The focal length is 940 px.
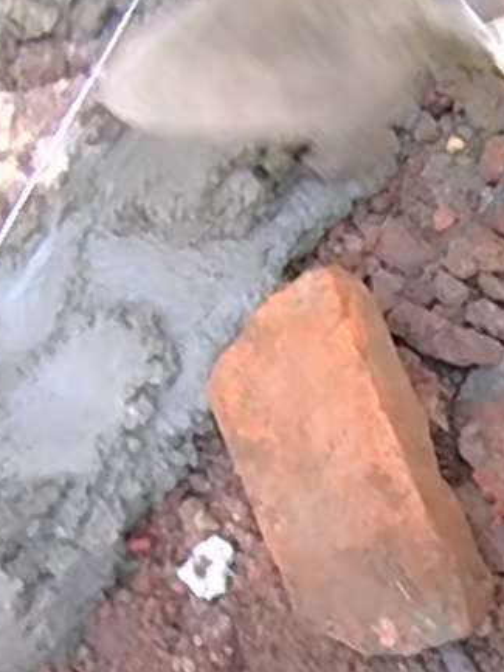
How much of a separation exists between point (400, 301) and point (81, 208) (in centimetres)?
19.6

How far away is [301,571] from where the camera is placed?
1.620 ft

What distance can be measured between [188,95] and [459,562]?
0.837 ft

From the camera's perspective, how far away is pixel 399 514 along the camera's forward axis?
456 millimetres

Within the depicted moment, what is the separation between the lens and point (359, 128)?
0.453 meters

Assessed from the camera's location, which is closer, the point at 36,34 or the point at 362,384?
the point at 362,384

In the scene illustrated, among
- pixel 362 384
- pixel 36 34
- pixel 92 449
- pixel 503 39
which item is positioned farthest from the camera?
pixel 36 34

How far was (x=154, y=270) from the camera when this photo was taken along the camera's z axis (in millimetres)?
550

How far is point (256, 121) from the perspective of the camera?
0.433m

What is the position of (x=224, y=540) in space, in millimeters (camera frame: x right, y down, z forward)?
(-15, 115, 536)

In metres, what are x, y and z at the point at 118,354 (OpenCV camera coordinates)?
(-0.073, 0.010, 0.524)

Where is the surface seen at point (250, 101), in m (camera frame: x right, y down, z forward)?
(-0.001, -0.106, 0.427)

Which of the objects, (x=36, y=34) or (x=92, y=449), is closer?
(x=92, y=449)

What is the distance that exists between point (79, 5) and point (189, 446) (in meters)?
0.319

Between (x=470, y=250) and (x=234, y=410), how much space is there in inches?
6.57

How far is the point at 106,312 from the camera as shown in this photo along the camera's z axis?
536 mm

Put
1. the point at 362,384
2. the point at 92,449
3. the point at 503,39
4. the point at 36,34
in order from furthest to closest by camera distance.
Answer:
the point at 36,34
the point at 92,449
the point at 362,384
the point at 503,39

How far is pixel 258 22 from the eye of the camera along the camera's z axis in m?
0.404

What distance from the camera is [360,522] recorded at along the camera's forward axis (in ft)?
1.551

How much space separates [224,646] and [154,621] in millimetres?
45

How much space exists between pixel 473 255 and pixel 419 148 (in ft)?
0.264

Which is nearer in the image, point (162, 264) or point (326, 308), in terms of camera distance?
point (326, 308)

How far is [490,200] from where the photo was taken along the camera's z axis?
1.834 ft
